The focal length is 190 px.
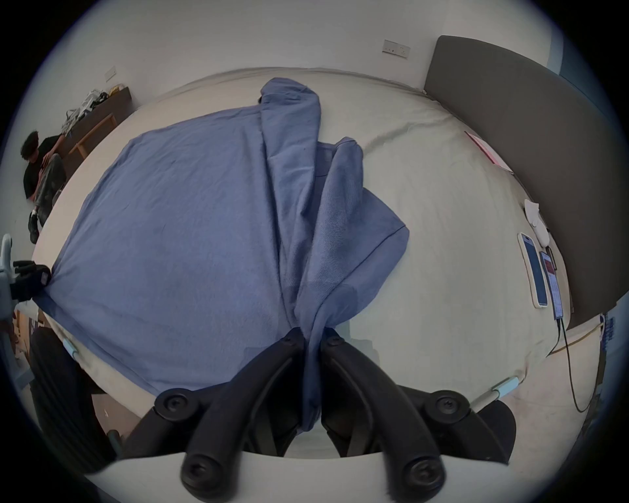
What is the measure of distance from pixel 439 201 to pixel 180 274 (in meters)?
0.339

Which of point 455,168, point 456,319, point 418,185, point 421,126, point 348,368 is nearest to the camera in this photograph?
point 348,368

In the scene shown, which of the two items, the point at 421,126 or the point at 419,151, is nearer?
the point at 419,151

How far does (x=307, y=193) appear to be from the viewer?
0.189 meters

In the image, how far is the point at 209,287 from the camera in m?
0.147

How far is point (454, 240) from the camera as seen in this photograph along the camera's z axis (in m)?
0.197

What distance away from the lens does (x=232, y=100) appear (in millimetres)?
402

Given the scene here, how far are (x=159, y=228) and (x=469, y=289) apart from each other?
377 millimetres

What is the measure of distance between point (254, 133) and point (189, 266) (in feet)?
0.797

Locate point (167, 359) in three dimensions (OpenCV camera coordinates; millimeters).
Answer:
(-134, 98, 115)

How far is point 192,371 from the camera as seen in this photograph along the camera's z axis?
0.371 feet

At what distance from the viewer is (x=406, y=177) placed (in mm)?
246

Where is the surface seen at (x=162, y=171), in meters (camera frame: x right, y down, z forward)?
(-0.255, -0.134, 0.224)

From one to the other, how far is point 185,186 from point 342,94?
0.550 m

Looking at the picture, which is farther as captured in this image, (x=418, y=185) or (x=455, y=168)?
(x=455, y=168)

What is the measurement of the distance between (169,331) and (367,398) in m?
0.172

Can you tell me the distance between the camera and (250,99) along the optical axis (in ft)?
1.311

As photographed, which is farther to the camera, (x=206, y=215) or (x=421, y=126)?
(x=421, y=126)

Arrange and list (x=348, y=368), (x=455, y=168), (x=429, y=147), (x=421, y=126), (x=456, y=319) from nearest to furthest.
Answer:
(x=348, y=368) → (x=456, y=319) → (x=455, y=168) → (x=429, y=147) → (x=421, y=126)

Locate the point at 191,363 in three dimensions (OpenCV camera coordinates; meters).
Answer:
(-0.106, 0.096, 0.117)

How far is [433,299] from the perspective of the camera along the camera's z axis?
159 millimetres

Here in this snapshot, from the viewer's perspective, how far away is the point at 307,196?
18.7 cm

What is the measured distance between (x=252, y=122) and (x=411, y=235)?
335 millimetres
